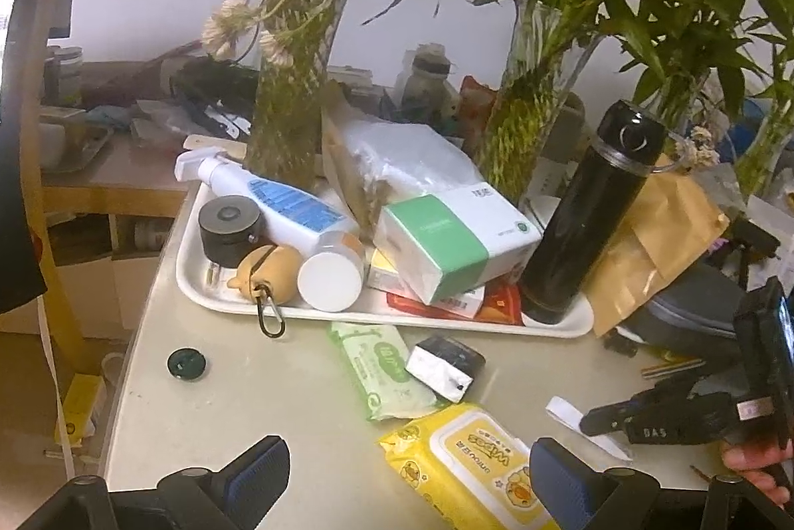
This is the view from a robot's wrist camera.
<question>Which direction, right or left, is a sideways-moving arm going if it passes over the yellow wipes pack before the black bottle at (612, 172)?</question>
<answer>Right</answer>
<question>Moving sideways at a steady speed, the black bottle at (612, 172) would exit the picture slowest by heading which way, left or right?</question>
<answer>Left</answer>
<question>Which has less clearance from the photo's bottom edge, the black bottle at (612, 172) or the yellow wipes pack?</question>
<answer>The yellow wipes pack</answer>
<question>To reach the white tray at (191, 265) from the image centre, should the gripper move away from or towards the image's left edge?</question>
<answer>Towards</answer>
